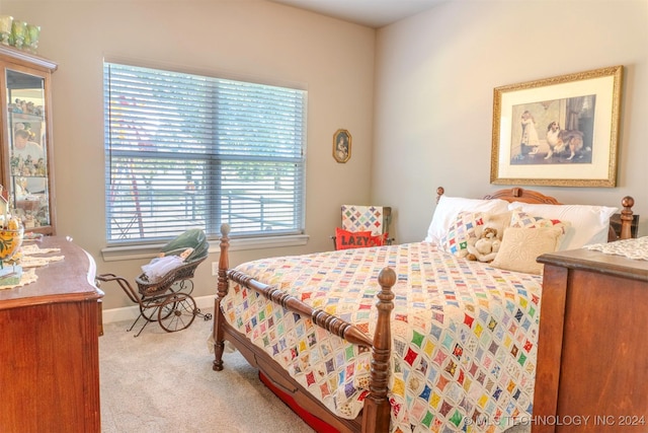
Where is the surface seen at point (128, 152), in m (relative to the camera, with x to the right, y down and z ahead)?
(-1.62, -0.53, 3.48)

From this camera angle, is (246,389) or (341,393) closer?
(341,393)

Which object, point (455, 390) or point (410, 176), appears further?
point (410, 176)

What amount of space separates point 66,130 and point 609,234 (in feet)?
12.7

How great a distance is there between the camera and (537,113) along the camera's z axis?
3.22m

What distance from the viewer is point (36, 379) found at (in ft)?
3.99

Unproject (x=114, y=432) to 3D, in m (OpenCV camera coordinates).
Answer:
(-1.02, 1.05, 2.05)

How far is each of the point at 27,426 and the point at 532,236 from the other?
2.57 m

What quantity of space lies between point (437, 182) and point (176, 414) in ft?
9.69

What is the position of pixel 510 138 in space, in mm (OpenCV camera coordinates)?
(1513, -631, 3418)

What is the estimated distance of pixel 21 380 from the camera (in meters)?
1.20

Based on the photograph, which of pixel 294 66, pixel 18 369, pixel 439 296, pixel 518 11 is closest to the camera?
pixel 18 369

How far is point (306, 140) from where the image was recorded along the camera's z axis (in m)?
4.36

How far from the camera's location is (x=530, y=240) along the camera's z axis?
256 centimetres

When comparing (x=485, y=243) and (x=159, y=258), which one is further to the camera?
(x=159, y=258)

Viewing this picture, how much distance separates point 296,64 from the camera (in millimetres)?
4211

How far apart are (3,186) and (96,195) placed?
33.0 inches

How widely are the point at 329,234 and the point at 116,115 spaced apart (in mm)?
2349

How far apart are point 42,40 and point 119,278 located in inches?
71.9

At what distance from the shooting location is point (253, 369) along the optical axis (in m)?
2.76

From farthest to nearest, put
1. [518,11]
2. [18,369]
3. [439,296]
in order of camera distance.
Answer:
[518,11]
[439,296]
[18,369]

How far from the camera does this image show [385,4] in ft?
13.2

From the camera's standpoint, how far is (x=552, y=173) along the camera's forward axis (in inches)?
124
